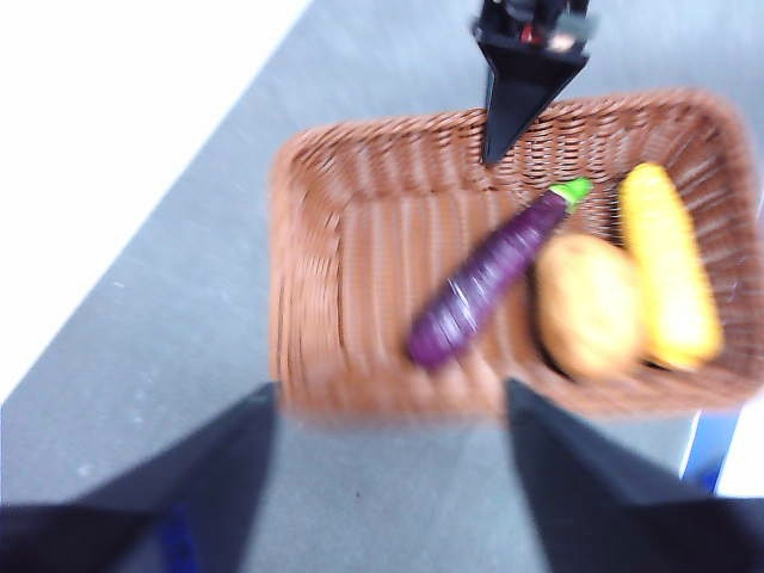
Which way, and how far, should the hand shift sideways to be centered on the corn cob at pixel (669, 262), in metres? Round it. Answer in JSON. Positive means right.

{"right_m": 0.18}

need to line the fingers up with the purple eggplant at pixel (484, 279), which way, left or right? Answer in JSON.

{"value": "right"}

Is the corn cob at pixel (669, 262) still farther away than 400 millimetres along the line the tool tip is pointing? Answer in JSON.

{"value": false}

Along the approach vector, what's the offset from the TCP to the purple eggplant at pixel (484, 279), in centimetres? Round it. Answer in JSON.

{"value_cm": 24}

